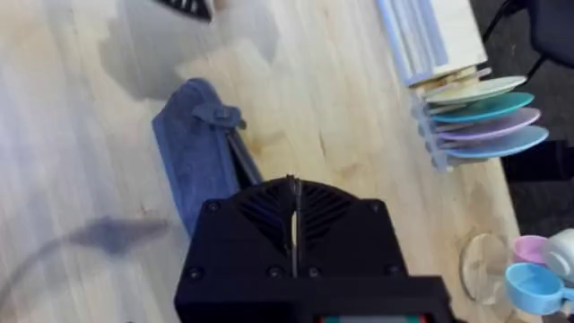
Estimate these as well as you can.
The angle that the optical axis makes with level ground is 66°.
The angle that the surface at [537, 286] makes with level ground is 70°.
